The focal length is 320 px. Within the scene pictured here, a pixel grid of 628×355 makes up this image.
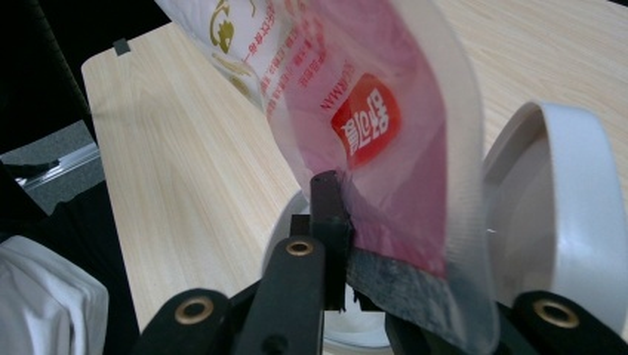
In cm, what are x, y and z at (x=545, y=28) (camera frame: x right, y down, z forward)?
(26.7, -17.1, 36.5)

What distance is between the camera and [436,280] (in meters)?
0.061

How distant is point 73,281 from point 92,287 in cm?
2.0

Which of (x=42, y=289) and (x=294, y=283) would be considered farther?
(x=42, y=289)

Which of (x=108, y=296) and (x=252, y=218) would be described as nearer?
(x=252, y=218)

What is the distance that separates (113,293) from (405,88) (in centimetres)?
37.5

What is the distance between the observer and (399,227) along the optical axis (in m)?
0.069

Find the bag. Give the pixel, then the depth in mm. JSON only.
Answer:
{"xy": [371, 111], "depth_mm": 80}

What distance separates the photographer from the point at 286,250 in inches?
2.95

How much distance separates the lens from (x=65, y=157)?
49.40 inches

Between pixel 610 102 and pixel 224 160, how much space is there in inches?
14.52

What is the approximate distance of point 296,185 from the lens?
296 mm

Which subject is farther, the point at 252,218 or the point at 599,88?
the point at 599,88

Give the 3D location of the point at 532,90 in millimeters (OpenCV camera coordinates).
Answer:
(218, -87, 316)

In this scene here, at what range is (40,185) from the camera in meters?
1.205

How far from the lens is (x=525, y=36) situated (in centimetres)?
36.4

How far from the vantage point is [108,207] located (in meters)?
0.405

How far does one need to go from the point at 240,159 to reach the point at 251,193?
0.045m
